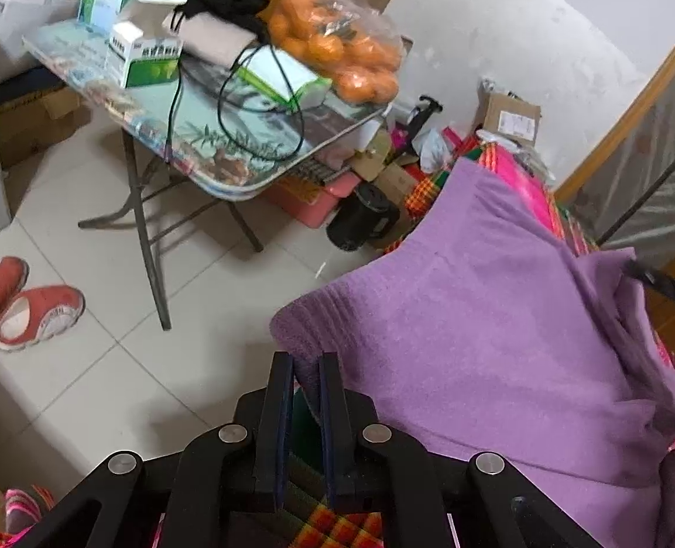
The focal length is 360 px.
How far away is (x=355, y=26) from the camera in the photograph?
0.575 meters

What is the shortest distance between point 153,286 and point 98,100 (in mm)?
510

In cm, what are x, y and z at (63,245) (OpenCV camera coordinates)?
(-73.5, -7.4, 76.6)

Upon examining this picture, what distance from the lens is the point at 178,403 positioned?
721 millimetres

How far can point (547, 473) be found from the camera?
0.159 m

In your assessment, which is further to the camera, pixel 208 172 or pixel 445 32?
pixel 445 32

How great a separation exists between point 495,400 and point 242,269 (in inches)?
36.58

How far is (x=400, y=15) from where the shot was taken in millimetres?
1106

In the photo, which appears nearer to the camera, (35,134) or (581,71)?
(35,134)

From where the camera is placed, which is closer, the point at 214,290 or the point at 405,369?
the point at 405,369

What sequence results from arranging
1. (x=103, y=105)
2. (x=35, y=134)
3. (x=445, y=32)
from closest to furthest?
(x=103, y=105)
(x=35, y=134)
(x=445, y=32)

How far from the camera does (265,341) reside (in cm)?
92.9

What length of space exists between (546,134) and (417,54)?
0.578 metres

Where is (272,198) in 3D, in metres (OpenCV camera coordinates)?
(-0.226, -0.264, 1.230)

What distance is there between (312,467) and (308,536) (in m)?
0.027

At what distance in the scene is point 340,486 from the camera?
0.216 feet

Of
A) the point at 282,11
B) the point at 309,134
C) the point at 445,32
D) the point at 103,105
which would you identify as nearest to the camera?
the point at 103,105

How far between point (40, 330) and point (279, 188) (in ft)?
2.845

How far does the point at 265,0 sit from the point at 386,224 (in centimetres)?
83.7

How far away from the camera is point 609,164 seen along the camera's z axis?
1.249 metres

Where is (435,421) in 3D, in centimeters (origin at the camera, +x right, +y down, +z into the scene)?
(4.5, 6.6, 14.8)

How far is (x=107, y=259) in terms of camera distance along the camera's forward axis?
2.689 ft

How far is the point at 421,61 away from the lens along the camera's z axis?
1.188 metres
